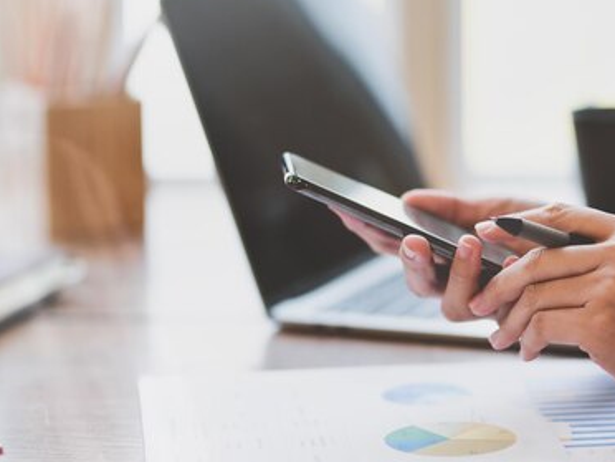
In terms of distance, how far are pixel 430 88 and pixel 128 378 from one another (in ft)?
5.94

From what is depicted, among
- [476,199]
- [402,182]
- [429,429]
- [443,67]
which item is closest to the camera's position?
[429,429]

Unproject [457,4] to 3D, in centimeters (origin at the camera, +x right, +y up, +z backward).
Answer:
(30, 46, -261)

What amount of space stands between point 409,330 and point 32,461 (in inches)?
13.6

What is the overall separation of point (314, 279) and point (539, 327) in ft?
1.24

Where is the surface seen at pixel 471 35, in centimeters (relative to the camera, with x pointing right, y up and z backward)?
(34, 40, -264)

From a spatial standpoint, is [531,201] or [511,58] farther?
[511,58]

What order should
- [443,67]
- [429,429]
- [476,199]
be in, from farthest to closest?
1. [443,67]
2. [476,199]
3. [429,429]

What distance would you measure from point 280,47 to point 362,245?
0.19 metres

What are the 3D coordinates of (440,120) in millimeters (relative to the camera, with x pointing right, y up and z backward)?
(272, 226, -2613)

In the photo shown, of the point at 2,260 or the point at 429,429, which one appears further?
the point at 2,260

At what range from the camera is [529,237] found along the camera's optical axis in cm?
69

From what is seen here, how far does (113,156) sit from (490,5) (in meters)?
1.30

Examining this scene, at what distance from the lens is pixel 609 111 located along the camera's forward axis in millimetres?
1043

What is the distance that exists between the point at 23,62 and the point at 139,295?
2.65ft

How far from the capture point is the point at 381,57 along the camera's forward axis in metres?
1.34

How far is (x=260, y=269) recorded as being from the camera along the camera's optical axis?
3.24ft

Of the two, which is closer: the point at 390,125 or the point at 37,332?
the point at 37,332

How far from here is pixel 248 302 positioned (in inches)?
44.9

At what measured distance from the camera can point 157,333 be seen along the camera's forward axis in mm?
1013

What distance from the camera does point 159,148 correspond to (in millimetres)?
2488

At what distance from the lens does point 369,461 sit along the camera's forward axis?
66 cm

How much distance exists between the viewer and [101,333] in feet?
3.36
